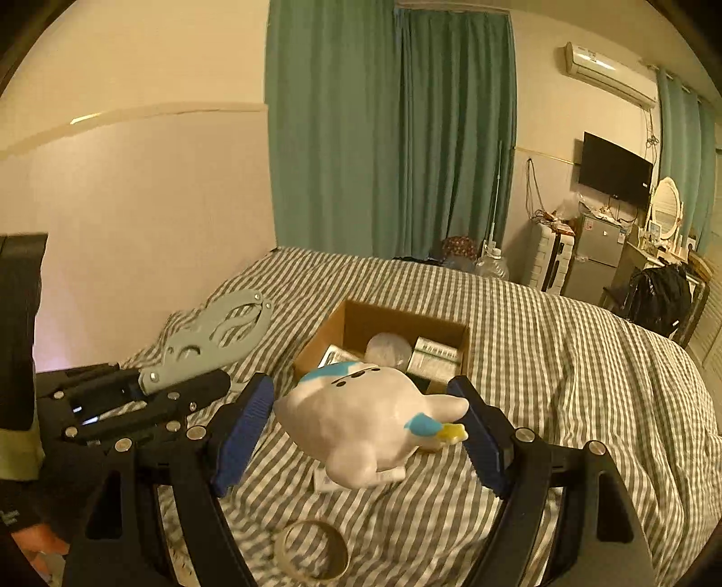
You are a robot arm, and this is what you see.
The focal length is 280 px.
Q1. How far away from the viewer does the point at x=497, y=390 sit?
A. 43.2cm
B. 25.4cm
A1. A. 43.2cm

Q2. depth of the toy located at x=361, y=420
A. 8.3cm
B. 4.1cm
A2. A. 8.3cm

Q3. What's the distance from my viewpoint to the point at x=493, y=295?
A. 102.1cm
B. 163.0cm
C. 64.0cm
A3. C. 64.0cm

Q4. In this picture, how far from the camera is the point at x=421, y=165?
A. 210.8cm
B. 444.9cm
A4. A. 210.8cm

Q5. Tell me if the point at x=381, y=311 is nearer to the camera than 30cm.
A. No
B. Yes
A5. A. No

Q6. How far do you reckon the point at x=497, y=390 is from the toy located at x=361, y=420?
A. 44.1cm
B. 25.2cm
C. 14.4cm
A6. A. 44.1cm

